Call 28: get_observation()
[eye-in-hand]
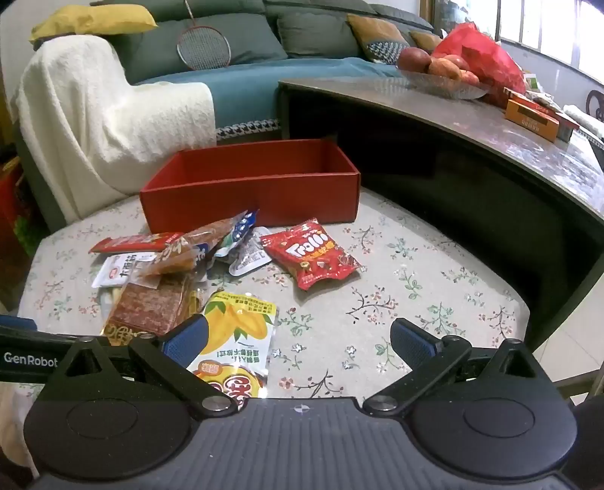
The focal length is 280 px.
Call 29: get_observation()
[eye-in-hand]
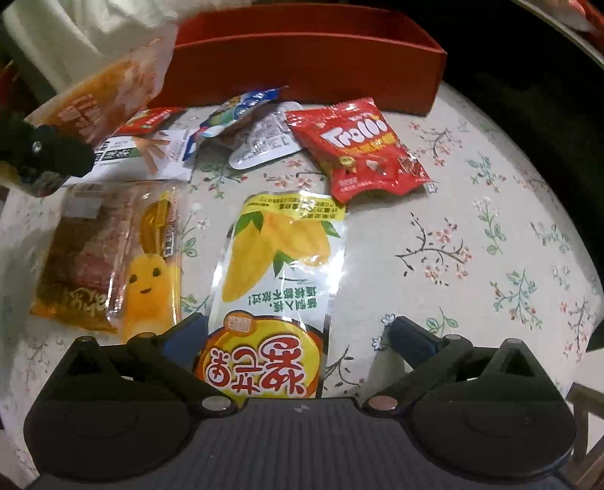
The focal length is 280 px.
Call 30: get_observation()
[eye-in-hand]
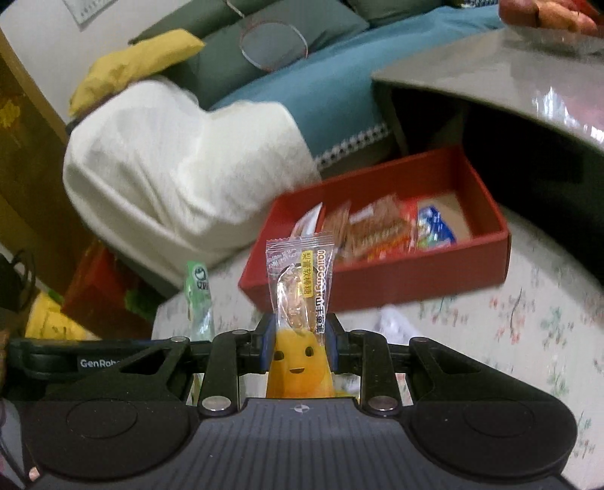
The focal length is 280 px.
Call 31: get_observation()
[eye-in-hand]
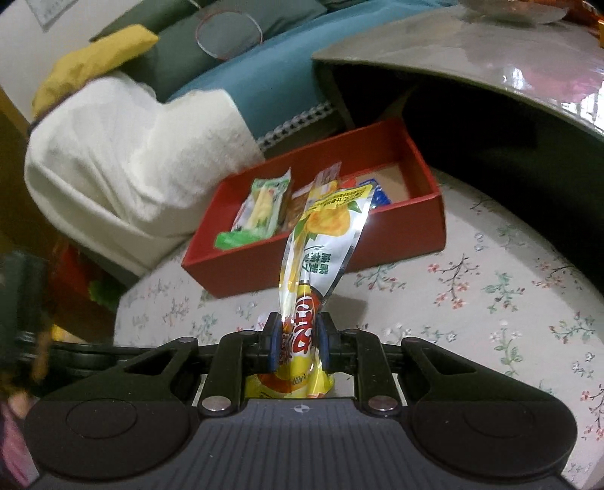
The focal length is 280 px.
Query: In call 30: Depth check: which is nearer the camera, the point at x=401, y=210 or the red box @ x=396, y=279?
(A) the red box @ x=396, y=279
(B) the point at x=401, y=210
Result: (A) the red box @ x=396, y=279
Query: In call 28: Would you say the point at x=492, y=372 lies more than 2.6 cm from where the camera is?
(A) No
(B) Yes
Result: (B) Yes
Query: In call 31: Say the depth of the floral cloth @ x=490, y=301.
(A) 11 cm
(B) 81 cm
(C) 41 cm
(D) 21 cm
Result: (D) 21 cm
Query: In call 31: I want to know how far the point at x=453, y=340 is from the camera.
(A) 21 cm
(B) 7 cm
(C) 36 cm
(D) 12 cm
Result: (A) 21 cm
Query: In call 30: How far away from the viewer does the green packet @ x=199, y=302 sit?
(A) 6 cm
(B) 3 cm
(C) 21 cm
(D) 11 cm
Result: (C) 21 cm
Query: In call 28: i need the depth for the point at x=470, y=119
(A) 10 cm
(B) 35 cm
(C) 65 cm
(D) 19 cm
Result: (B) 35 cm
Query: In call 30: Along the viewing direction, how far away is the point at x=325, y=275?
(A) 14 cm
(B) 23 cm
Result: (A) 14 cm
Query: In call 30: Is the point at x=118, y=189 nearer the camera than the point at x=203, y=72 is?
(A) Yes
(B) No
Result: (A) Yes
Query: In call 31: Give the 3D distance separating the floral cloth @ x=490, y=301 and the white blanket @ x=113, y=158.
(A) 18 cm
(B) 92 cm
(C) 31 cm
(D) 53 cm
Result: (D) 53 cm
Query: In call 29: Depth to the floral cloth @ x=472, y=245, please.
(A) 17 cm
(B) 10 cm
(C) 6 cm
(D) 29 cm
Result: (A) 17 cm
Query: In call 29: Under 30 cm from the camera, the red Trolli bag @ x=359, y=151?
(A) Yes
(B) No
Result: (A) Yes
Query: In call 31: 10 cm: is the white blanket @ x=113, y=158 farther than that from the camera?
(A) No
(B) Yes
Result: (B) Yes
